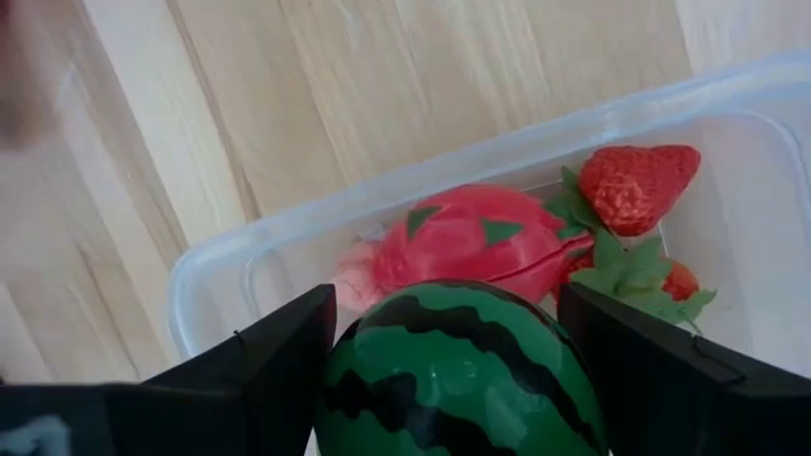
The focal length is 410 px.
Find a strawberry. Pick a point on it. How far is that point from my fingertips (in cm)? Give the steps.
Where the fingertips would meet: pixel (446, 299), depth ≈ 10.9 cm
Strawberry: pixel (640, 186), depth ≈ 12.9 cm
Forward = object depth - fingertip depth = 12.9 - 10.9 = 2.0 cm
Right of the fingertips ≈ 6.4 cm
Down from the fingertips ≈ -3.2 cm
Total distance = √(forward² + right² + down²) = √(2.0² + 6.4² + (-3.2)²) = 7.4 cm
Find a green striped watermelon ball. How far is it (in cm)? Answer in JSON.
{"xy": [463, 367], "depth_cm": 6.7}
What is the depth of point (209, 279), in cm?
21.4
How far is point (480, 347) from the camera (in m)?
0.07
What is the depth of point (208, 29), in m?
0.18
